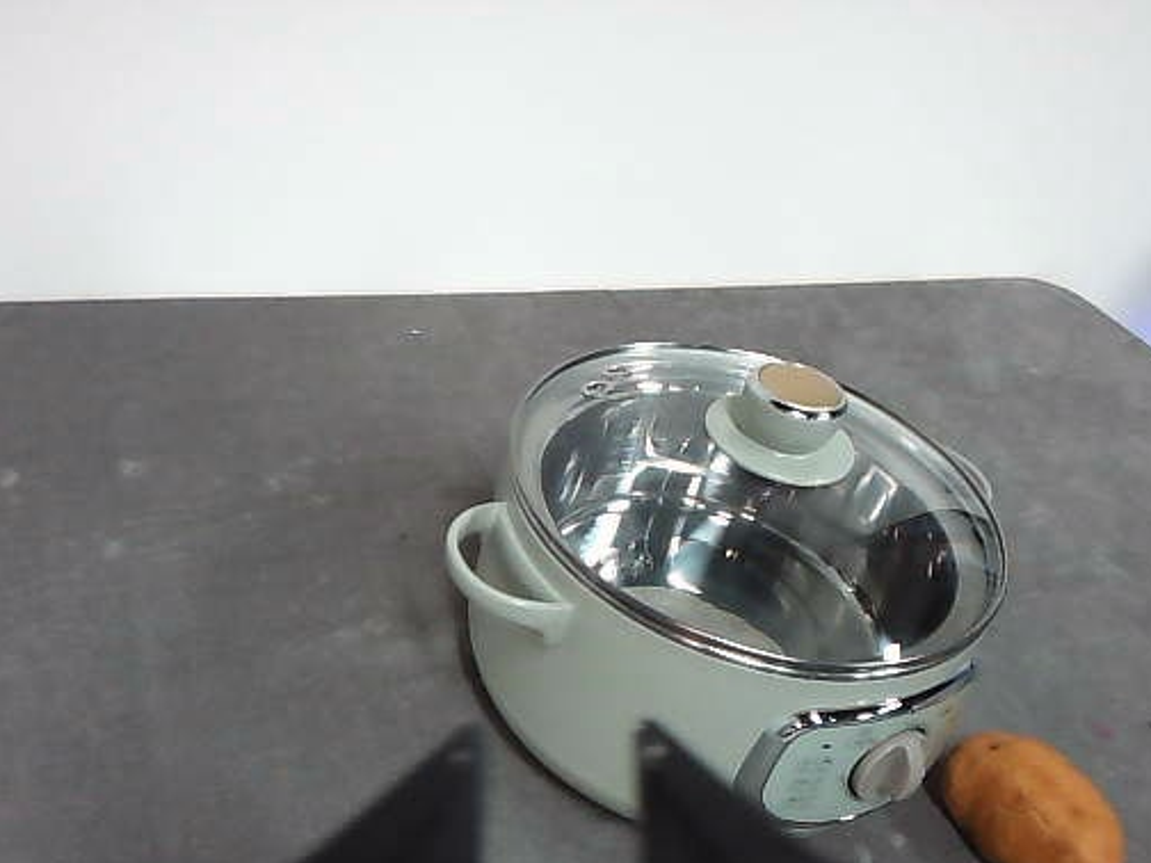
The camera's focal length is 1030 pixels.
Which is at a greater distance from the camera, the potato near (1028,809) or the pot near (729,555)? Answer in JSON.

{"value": "pot"}

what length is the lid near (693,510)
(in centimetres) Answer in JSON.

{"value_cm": 23.5}

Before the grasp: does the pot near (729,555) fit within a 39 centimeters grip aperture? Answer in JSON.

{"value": true}

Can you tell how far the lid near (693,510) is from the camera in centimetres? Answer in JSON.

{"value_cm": 57.3}

